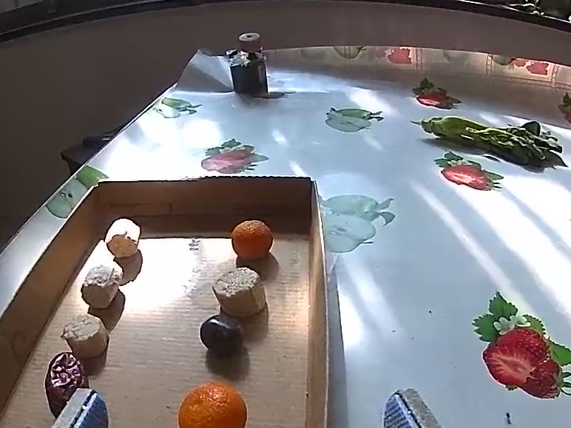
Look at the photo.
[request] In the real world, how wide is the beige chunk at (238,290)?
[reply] approx. 3.0 cm
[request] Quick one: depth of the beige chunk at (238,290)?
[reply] approx. 29.3 cm
